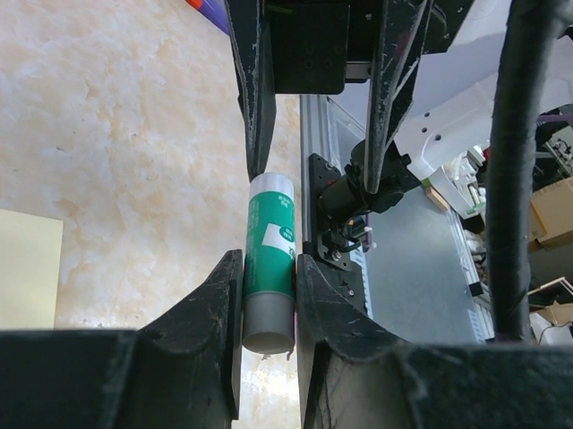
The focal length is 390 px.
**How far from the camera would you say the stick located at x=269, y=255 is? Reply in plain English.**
The stick located at x=269, y=255 appears at a camera distance of 136 millimeters.

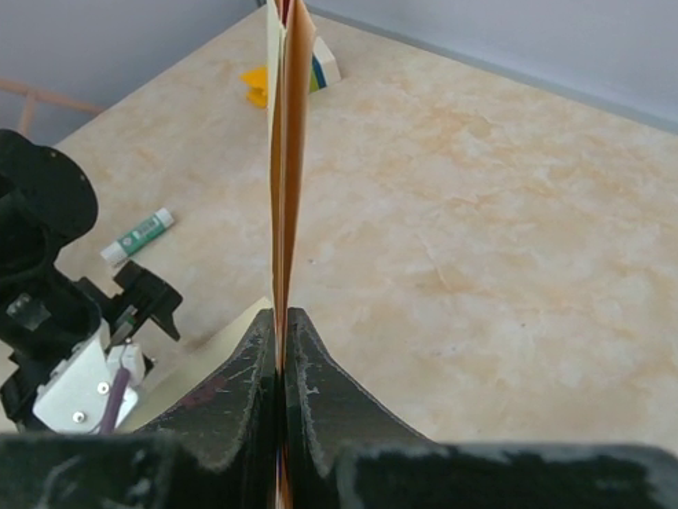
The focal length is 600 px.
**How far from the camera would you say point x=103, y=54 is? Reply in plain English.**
Point x=103, y=54 appears at a camera distance of 828 millimeters.

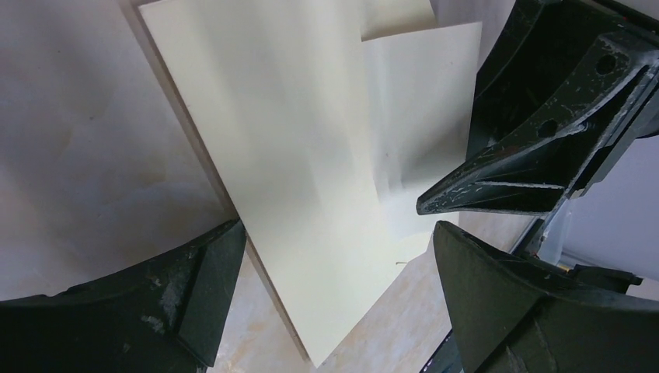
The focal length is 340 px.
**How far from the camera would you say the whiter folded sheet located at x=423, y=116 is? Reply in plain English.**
The whiter folded sheet located at x=423, y=116 appears at a camera distance of 193 millimeters.

